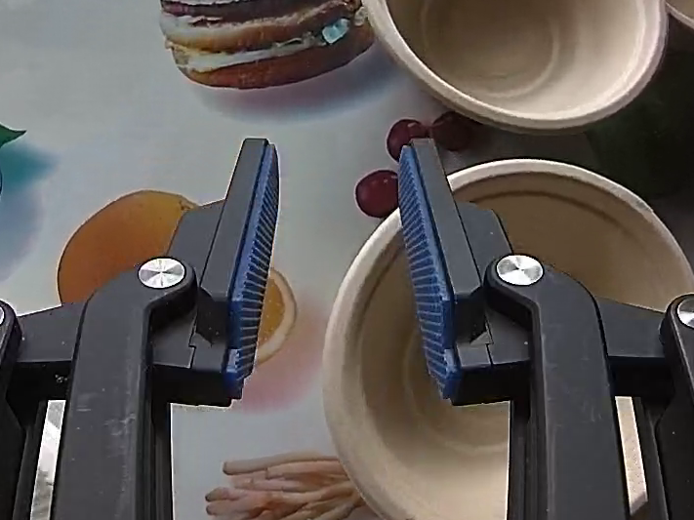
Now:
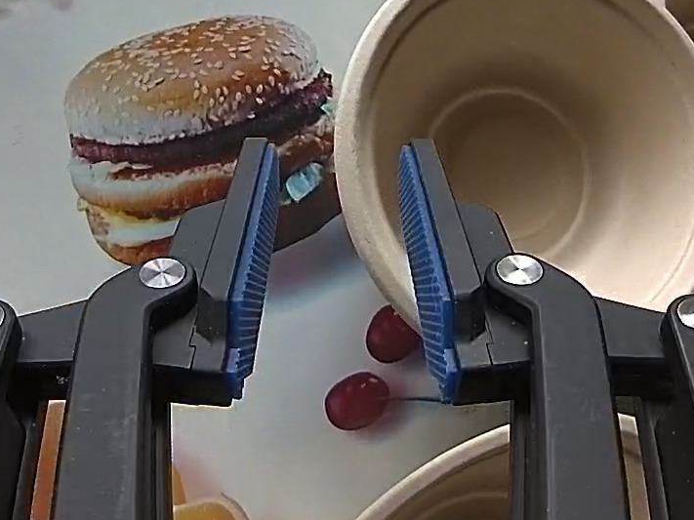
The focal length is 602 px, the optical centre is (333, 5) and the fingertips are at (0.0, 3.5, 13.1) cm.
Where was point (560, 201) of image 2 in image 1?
[534, 52]
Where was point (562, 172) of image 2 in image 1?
[534, 32]
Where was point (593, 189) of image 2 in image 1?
[561, 43]
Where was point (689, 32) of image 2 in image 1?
out of view
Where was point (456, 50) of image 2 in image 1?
out of view
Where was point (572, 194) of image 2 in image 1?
[544, 48]
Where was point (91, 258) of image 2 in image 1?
[176, 80]
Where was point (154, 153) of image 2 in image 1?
[224, 10]
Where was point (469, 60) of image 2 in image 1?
out of view
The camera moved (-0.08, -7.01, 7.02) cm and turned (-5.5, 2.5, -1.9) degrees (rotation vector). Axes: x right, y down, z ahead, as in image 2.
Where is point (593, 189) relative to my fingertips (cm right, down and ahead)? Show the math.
Same point in image 1: (561, 43)
Lens distortion: too large to triangulate
Estimated depth ~ 19.4 cm
Right of the camera ~ 9.3 cm
Down from the camera ~ 6.6 cm
From the fingertips = (right, down, depth) - fingertips = (9.3, 6.6, 19.4) - (0.0, 3.5, 13.1) = (9.3, 3.1, 6.3) cm
Between the fingers? no
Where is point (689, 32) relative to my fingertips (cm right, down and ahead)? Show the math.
Same point in image 1: out of view, so can't triangulate
Estimated depth ~ 24.4 cm
Right of the camera ~ 16.5 cm
Down from the camera ~ 1.2 cm
From the fingertips = (right, down, depth) - fingertips = (16.5, 1.2, 24.4) - (0.0, 3.5, 13.1) = (16.5, -2.3, 11.3) cm
Between the fingers? no
